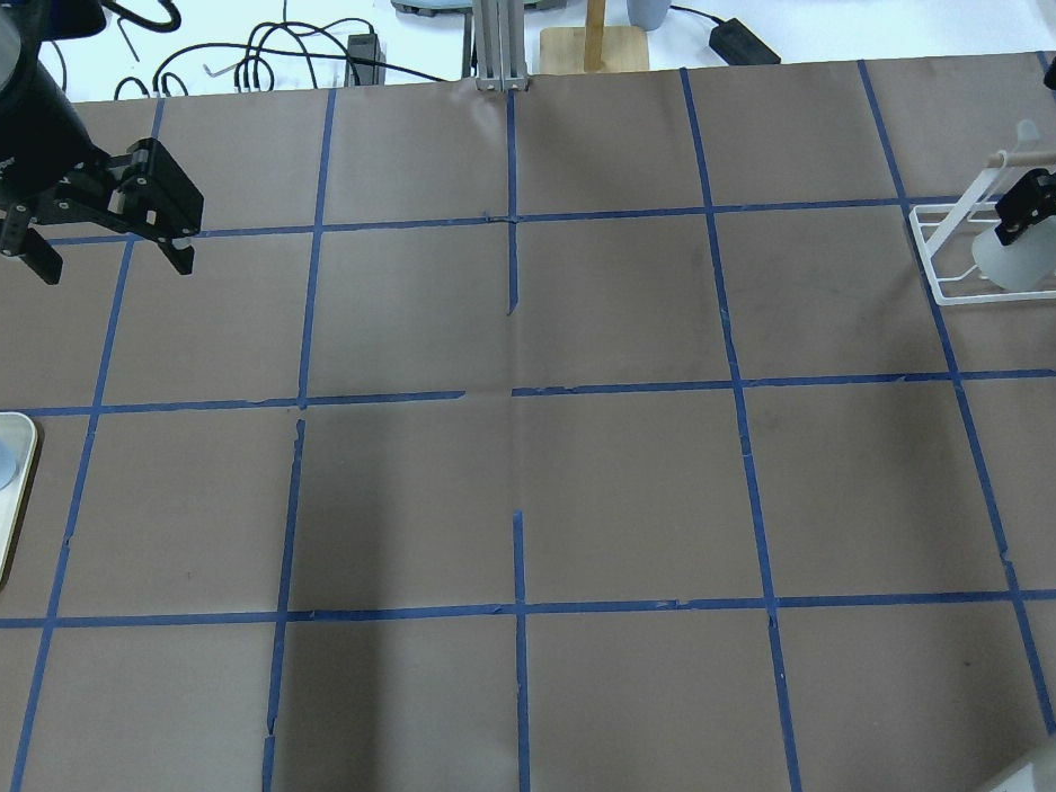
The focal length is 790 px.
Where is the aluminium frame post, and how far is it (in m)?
(499, 25), 0.972 m
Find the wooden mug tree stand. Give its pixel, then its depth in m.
(594, 46), 1.142 m
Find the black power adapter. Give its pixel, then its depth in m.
(733, 41), 1.164 m
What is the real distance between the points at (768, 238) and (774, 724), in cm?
54.8
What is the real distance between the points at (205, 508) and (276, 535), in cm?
8.8
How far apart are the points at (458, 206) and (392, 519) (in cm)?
41.0
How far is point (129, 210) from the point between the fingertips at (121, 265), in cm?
7.8
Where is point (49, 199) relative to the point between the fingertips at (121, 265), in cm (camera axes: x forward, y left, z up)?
-8.5, 0.1, 2.3
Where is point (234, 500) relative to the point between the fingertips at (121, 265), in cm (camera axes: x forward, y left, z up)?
31.3, 2.7, -19.9
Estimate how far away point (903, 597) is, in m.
0.772
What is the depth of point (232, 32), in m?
1.255
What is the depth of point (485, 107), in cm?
105.2
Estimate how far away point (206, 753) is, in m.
0.744
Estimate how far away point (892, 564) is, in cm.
78.4
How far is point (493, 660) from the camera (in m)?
0.766
